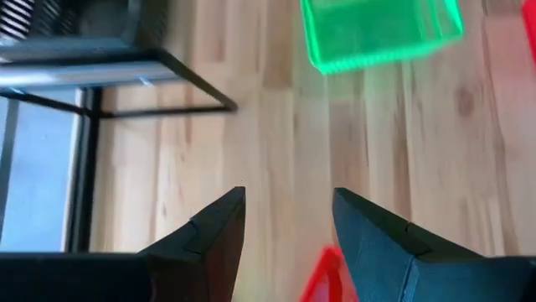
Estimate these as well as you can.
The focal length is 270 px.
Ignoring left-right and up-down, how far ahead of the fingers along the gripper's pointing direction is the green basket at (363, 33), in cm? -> 27.0
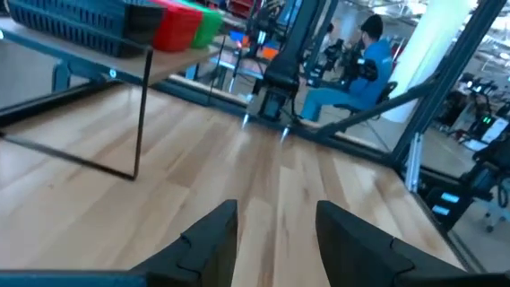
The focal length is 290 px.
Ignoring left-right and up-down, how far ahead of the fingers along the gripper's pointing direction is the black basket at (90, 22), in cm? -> 25.5
